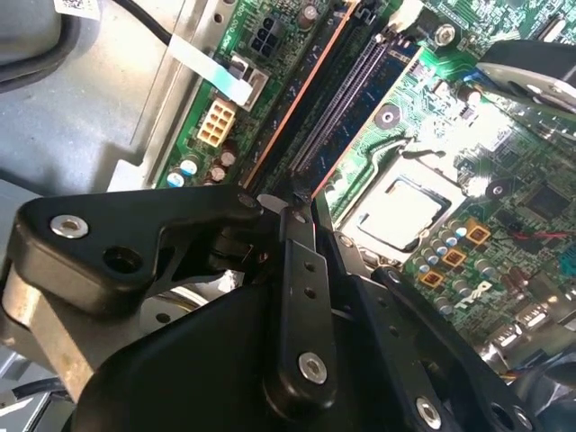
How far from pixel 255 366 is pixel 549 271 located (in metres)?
0.224

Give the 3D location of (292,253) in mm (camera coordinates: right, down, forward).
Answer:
(2, 10, 98)

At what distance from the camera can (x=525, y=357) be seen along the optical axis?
0.701 feet

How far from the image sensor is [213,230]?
0.330 feet

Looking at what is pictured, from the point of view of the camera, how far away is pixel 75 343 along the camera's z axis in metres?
0.061

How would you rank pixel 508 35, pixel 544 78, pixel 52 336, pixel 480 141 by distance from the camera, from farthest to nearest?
1. pixel 480 141
2. pixel 508 35
3. pixel 544 78
4. pixel 52 336

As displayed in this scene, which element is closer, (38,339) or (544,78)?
(38,339)

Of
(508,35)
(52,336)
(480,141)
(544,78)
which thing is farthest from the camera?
(480,141)

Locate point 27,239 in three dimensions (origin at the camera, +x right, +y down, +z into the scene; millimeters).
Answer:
(-47, 4, 64)

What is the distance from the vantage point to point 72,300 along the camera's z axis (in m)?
0.066

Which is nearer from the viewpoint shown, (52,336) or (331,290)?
(52,336)

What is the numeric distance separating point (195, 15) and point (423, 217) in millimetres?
148

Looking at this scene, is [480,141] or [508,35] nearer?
[508,35]

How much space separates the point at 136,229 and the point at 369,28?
0.389 feet

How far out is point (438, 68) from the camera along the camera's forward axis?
0.156m

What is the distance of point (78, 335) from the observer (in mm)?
63

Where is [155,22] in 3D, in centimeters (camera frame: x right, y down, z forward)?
(-5.1, -7.5, 13.7)

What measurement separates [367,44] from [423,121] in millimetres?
47

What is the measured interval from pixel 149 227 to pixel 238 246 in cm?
3.2

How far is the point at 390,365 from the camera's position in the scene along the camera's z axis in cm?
7.0

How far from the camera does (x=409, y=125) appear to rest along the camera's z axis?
0.552ft

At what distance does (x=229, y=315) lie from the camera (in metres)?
0.076

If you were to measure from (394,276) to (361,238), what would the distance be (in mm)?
77
